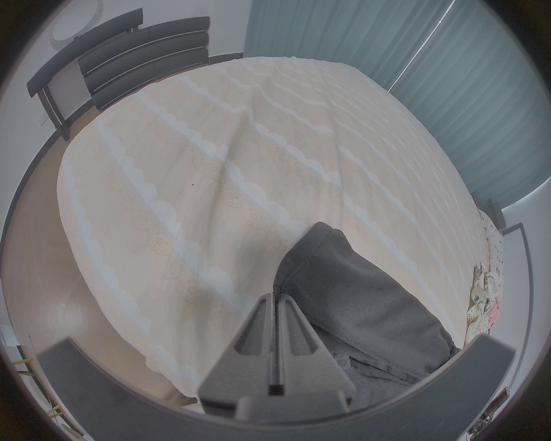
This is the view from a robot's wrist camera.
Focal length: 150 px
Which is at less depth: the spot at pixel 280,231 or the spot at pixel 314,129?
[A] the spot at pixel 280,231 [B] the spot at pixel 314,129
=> [A]
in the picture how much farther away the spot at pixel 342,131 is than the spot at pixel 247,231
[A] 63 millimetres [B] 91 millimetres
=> [B]
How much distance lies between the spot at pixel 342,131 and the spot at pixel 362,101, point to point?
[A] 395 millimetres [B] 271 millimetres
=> [B]
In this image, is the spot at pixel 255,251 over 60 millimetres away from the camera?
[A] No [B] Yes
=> [B]
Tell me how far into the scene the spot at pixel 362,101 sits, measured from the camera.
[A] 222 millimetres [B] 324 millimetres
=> [B]
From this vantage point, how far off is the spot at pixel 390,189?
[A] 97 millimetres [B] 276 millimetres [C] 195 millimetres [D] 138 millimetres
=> [C]
